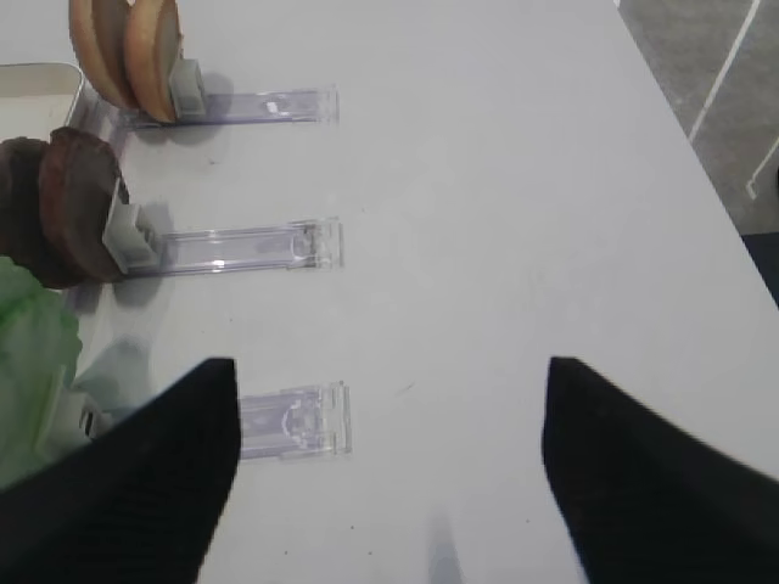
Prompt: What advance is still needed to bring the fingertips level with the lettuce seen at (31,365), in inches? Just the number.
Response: 4.1

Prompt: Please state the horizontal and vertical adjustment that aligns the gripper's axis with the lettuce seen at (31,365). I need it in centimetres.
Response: left 14.3, down 5.3

